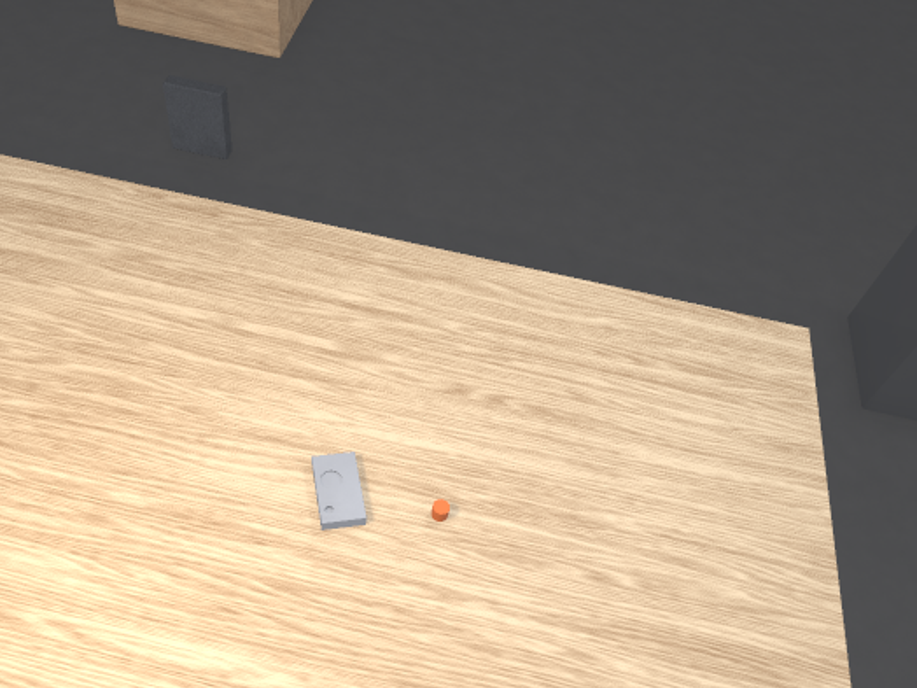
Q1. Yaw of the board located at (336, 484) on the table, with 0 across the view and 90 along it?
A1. 77 deg

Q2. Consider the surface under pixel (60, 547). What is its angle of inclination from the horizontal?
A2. 0 deg

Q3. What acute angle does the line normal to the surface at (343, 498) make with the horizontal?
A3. 89 deg

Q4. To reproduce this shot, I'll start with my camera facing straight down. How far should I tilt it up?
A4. 42 deg

